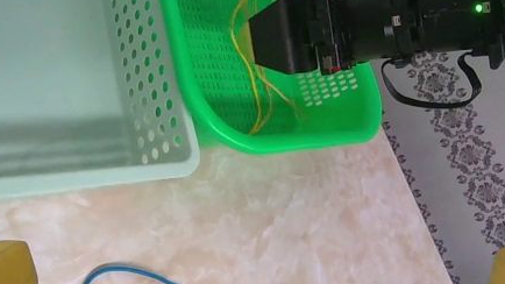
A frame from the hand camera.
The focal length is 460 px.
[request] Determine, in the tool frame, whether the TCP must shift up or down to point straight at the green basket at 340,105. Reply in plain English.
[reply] Shift down.
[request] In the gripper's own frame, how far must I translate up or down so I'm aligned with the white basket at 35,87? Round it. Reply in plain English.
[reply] You'd move 3 inches down.
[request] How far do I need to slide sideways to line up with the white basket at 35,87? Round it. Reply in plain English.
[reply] Estimate: 7 inches to the left.
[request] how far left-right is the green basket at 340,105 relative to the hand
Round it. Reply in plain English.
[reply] Approximately 4 inches to the right.
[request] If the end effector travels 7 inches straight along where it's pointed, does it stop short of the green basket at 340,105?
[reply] Yes
